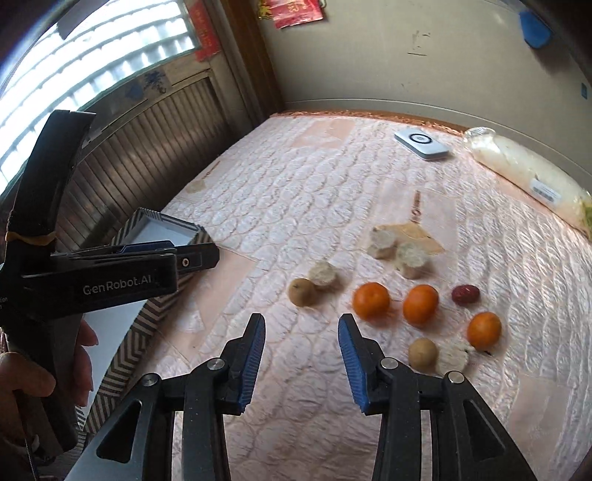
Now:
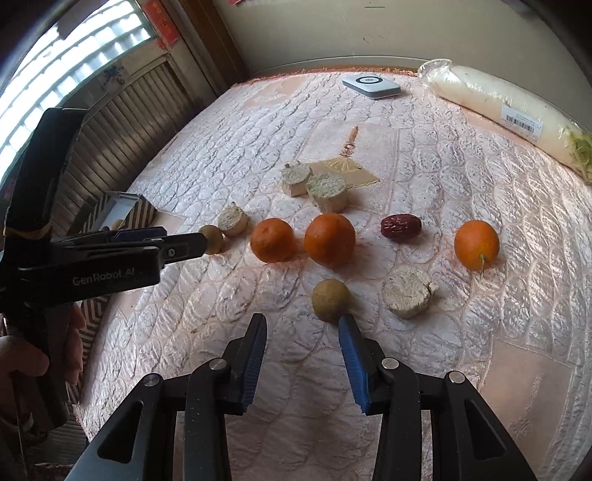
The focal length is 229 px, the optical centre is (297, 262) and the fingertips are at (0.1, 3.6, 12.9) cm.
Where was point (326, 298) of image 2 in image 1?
[423, 355]
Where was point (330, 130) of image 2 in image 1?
[396, 191]
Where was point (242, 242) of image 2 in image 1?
[332, 297]
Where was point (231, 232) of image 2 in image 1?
[324, 287]
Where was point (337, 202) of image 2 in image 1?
[417, 269]
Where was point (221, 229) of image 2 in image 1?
[315, 284]
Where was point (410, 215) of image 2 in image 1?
[474, 287]
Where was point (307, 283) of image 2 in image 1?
[399, 339]
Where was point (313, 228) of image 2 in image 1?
[413, 297]
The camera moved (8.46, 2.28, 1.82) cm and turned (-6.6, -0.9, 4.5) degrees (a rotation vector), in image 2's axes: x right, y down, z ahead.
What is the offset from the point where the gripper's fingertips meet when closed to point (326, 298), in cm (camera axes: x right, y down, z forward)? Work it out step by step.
In image 1: (423, 355)
Lens distortion: too large to triangulate
Depth: about 12.8 cm
Right of the camera = (x - centre x) * depth / focal length = (326 - 297) * 12.8 / 229 = 1.6 cm
Down from the camera = (y - centre y) * depth / focal length = (298 - 262) * 12.8 / 229 = 2.0 cm
Offset = (right, down, depth) - fingertips = (1.6, 2.0, 12.8) - (0.1, 3.6, 12.9) = (1.5, -1.6, -0.1) cm
If I closed now, would that point be between the fingertips? maybe
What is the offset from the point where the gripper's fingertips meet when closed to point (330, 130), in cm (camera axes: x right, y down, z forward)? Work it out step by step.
In image 1: (396, 191)
Lens distortion: too large to triangulate
Depth: about 23.5 cm
Right of the camera: about 3.9 cm
Down from the camera: about -15.7 cm
Offset = (right, down, depth) - fingertips = (3.9, -15.7, 23.5) - (0.1, 3.6, 12.9) = (3.8, -19.3, 10.6) cm
If I closed now, would that point be between the fingertips? no
